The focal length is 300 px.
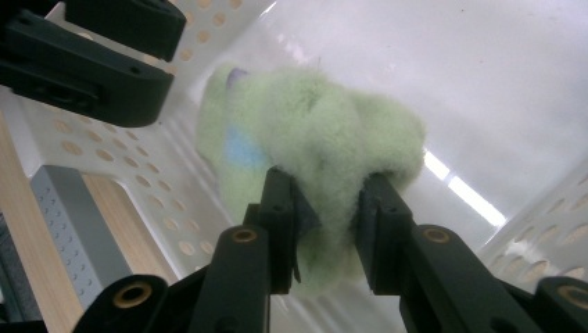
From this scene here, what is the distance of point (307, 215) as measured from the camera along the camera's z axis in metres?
0.084

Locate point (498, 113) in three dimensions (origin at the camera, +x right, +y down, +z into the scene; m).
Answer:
(0.101, -0.026, 0.147)

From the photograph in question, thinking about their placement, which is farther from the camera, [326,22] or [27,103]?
[326,22]

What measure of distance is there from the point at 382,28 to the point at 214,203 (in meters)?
0.145

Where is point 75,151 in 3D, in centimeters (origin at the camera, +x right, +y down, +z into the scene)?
(-10.0, -0.7, 13.7)

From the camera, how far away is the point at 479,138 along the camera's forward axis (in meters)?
0.147

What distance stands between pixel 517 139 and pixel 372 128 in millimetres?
100

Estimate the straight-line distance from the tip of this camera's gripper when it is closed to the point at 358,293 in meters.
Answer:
0.070

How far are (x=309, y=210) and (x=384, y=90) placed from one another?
110 millimetres

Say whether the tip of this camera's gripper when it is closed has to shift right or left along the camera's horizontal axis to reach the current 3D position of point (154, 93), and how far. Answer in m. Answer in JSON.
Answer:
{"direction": "left", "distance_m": 0.053}

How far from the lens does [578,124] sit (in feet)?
0.442

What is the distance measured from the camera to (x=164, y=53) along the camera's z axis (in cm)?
13.0

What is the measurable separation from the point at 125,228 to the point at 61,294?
6.5 cm

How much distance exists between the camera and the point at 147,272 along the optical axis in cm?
18.7

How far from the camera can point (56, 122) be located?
0.143m

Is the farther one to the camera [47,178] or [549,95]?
[549,95]

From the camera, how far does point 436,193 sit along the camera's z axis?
0.147 metres

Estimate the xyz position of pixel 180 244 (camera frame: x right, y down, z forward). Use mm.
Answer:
(-54, 37, 143)

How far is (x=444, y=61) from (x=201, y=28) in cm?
14.4

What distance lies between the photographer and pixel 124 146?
17.5cm

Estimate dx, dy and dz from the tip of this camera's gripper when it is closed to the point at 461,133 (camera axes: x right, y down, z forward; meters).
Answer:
(0.075, -0.023, 0.038)

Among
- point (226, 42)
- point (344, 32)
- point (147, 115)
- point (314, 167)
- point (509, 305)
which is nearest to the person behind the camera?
point (509, 305)

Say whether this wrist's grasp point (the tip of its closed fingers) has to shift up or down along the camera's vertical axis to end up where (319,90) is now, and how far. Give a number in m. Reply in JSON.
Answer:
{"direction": "up", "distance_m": 0.027}

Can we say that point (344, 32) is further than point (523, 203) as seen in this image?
Yes

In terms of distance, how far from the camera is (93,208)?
0.118 meters

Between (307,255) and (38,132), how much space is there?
0.128 metres

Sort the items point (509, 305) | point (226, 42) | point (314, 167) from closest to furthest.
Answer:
point (509, 305), point (314, 167), point (226, 42)
